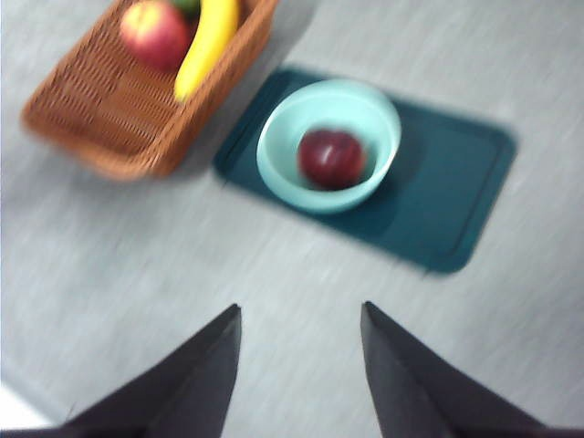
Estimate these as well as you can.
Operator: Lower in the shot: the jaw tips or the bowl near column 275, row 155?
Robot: The jaw tips are lower in the shot.
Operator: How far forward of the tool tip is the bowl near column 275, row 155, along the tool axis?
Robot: 27.3 cm ahead.
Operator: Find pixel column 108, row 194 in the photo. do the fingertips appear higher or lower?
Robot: In the photo, the fingertips appear lower than pixel column 108, row 194.
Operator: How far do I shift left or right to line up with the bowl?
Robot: Roughly 2.3 cm to the left for the bowl.
